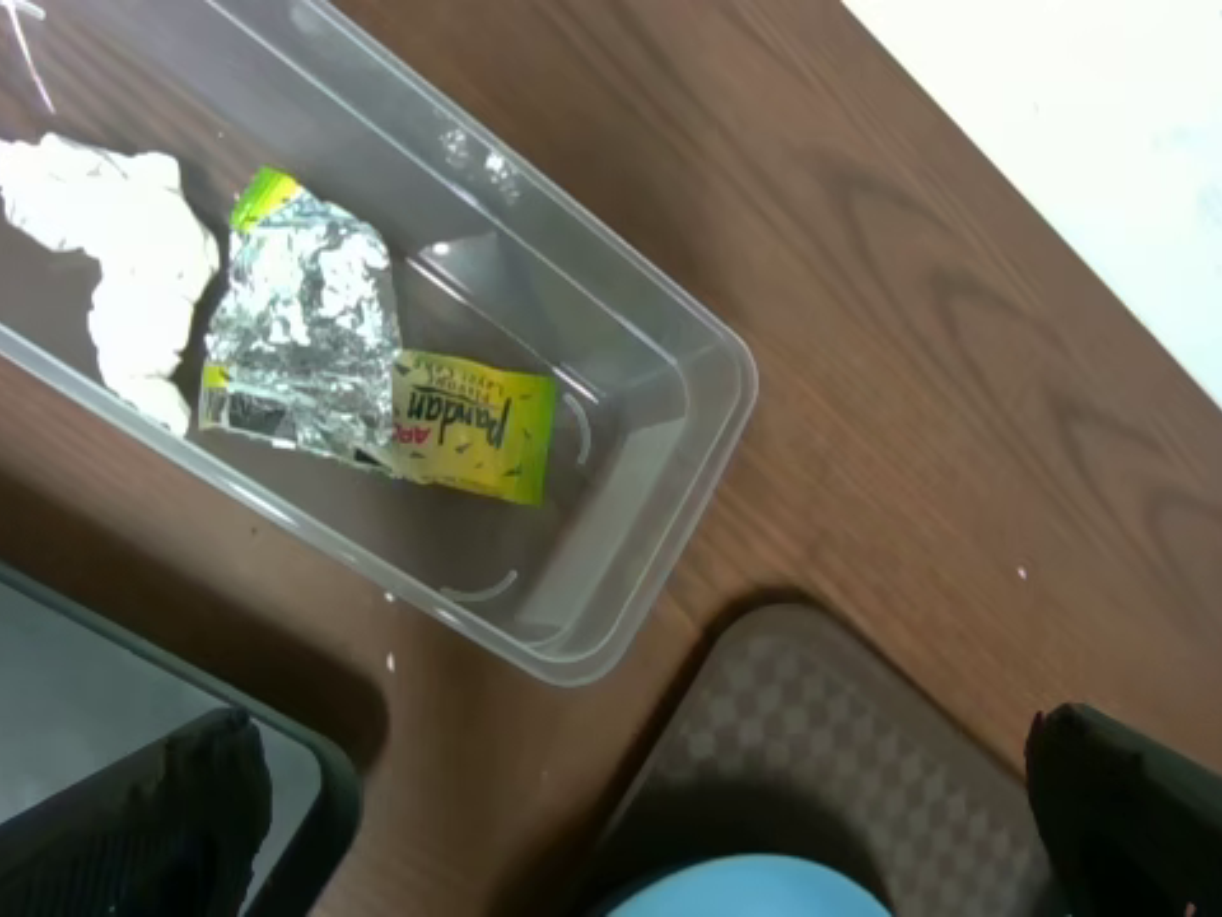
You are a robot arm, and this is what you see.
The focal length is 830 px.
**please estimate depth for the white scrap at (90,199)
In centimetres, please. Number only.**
26

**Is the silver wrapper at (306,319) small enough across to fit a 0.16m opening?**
yes

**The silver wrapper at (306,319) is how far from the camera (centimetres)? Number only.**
29

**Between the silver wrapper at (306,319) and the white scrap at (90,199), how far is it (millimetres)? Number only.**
73

